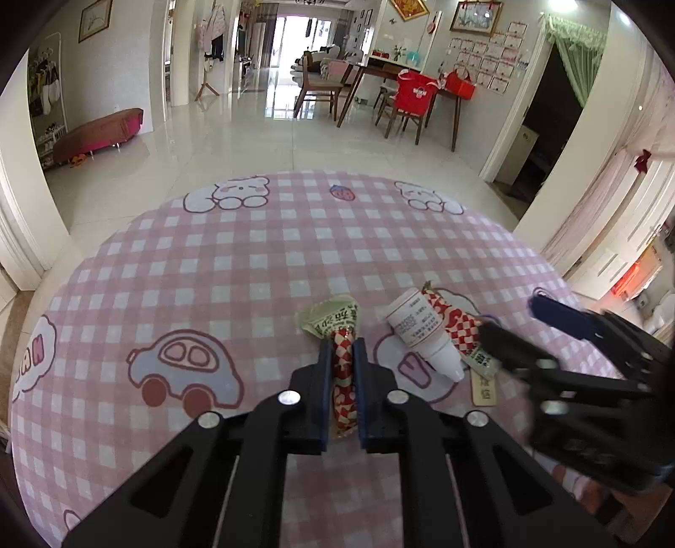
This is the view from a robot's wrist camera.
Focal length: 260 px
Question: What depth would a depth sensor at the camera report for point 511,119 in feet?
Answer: 5.5 feet.

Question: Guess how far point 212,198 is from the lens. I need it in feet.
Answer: 0.6 feet.

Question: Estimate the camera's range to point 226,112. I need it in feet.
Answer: 7.5 feet.

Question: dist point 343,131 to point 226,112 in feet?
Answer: 4.6 feet.

